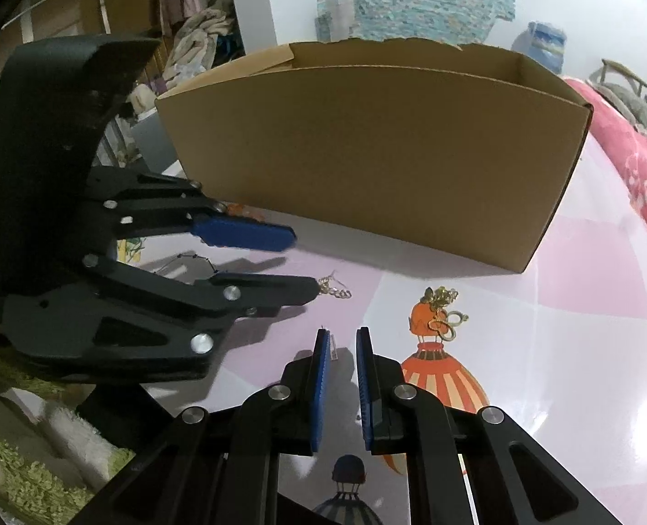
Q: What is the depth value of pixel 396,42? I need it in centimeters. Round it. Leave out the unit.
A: 24
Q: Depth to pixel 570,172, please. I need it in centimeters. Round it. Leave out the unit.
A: 9
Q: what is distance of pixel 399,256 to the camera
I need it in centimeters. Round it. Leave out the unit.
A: 17
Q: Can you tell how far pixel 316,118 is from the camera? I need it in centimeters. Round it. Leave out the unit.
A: 14
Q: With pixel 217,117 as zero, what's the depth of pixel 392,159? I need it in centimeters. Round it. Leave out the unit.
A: -3
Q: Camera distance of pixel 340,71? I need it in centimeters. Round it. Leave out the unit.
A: 11
